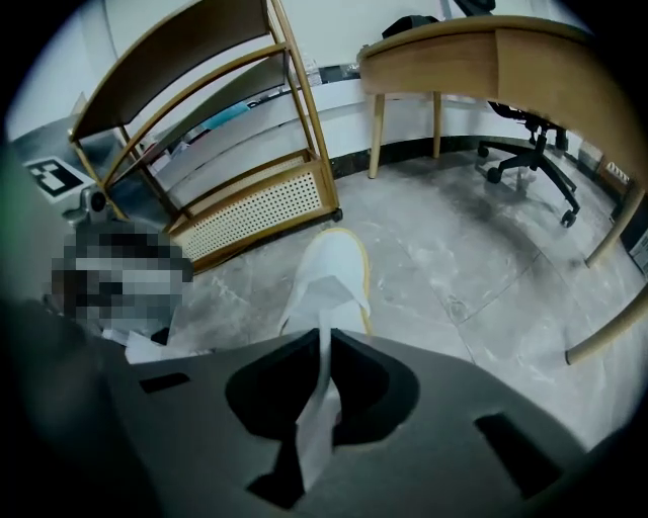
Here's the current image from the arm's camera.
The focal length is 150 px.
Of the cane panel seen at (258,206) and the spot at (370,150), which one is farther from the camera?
The spot at (370,150) is deeper.

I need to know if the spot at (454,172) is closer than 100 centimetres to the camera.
Yes.

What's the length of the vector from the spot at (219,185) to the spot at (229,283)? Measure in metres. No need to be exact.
Best guess: 0.42 metres.

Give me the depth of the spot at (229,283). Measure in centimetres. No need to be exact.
The depth is 41 centimetres.

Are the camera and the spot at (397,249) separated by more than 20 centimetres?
Yes.

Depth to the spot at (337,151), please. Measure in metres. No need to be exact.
It's about 0.56 metres away.

